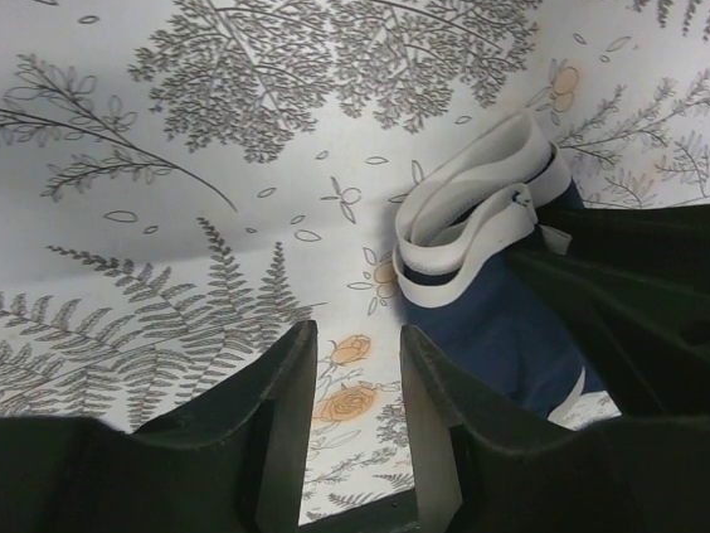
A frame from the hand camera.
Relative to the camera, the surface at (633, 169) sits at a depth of 8in.
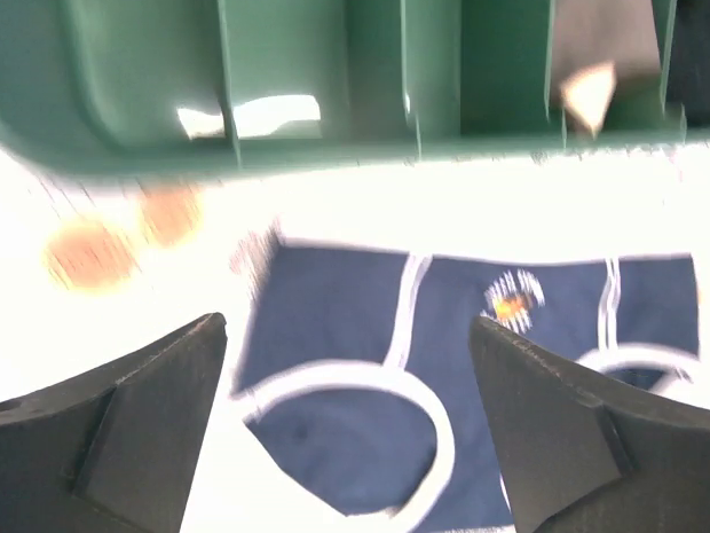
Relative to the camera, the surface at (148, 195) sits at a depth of 8in.
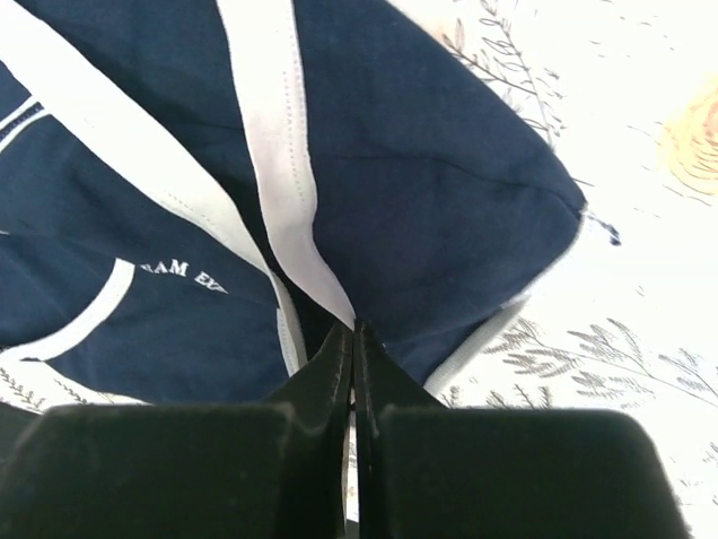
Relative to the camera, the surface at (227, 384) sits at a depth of 7in.
